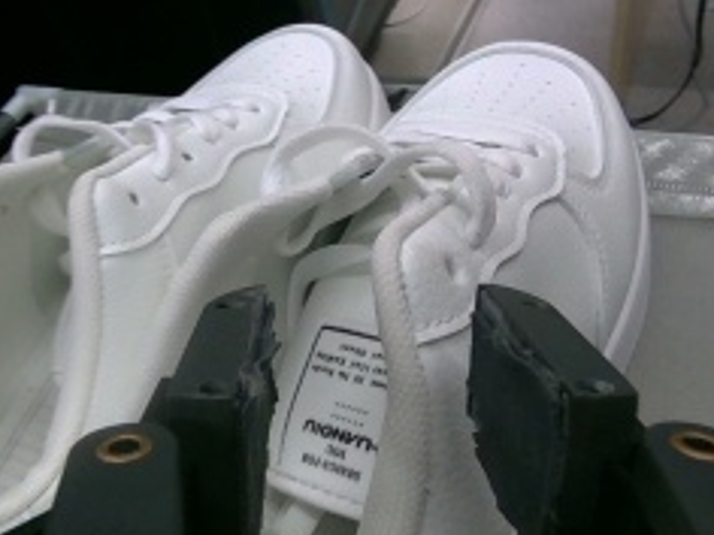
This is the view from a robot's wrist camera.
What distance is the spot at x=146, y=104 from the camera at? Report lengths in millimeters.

382 mm

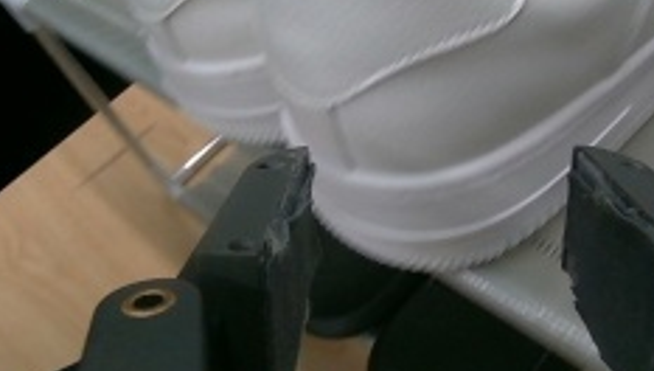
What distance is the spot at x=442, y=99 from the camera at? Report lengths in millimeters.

137 mm

